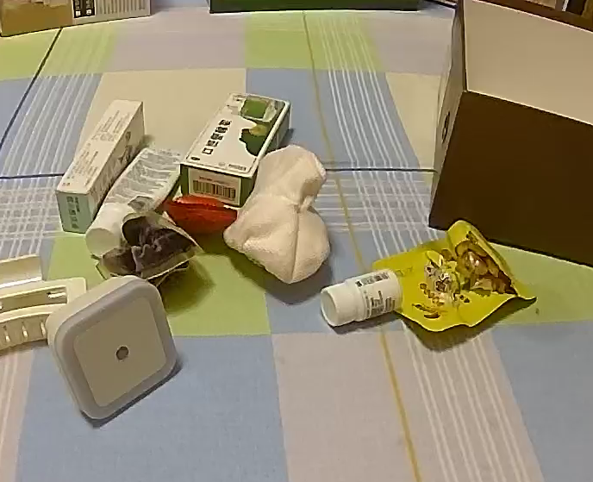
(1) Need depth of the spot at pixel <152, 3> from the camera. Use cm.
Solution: I'd say 76.7 cm.
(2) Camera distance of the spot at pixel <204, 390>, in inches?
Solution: About 14.2 in.
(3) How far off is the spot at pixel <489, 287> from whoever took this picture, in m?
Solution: The depth is 0.431 m.
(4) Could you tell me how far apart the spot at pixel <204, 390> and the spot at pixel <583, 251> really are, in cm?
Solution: Roughly 30.7 cm in a straight line.
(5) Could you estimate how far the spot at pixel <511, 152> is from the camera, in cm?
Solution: The spot at pixel <511, 152> sits about 43.1 cm away.
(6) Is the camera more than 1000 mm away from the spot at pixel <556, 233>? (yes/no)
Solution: no
